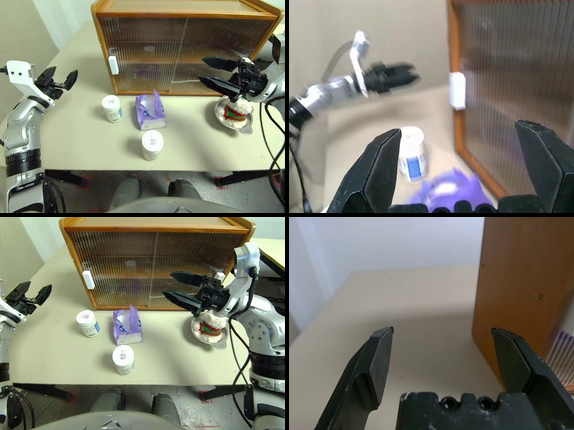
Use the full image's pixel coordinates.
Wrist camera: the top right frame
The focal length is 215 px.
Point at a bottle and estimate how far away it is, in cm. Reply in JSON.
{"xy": [409, 153], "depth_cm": 35.5}
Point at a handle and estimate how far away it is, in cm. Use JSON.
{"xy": [457, 90], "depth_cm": 36.0}
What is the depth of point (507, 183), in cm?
31.2
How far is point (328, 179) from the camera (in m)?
0.383
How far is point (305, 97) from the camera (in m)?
0.422
